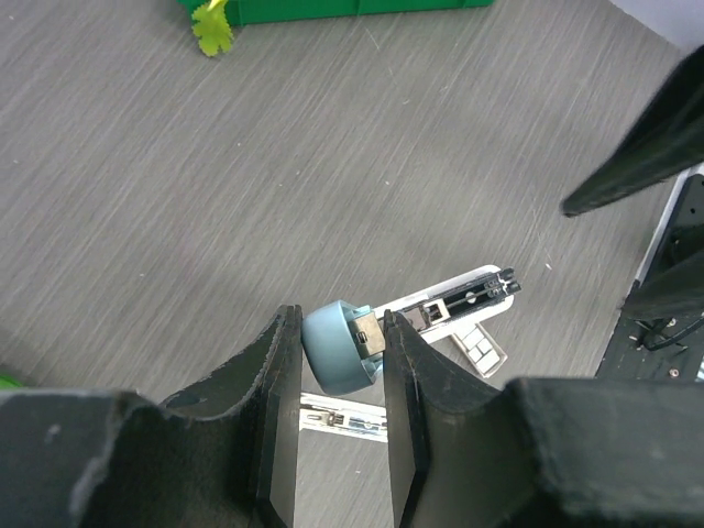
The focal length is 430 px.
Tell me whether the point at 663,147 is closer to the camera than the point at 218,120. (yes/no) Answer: yes
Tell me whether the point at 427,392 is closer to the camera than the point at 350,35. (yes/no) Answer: yes
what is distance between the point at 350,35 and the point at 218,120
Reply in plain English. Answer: That's roughly 6.8 inches.
